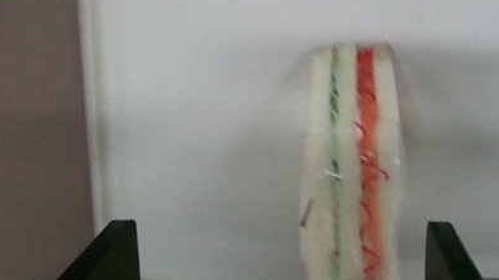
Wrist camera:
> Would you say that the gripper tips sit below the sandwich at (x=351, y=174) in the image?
Yes
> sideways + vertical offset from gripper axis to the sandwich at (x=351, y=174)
Right by 2.9 cm; down by 2.2 cm
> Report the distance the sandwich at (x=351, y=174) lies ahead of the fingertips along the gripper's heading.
Approx. 10.6 cm
